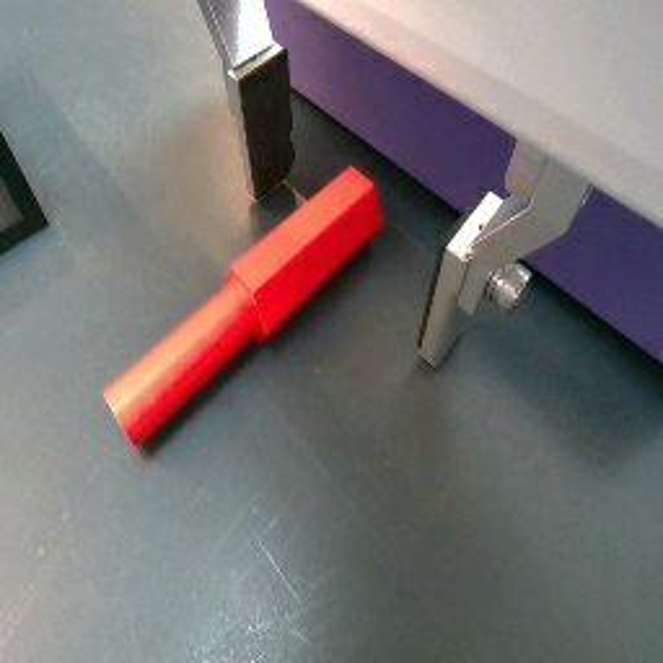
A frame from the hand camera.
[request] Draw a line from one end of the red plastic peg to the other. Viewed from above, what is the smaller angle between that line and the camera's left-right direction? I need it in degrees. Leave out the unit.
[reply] 43
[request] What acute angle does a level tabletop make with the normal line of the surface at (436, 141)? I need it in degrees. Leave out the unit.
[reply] 1
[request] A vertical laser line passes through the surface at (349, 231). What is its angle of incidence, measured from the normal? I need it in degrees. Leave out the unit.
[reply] 64
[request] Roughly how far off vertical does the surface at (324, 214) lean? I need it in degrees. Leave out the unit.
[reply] 89
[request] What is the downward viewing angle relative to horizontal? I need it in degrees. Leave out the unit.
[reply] 54
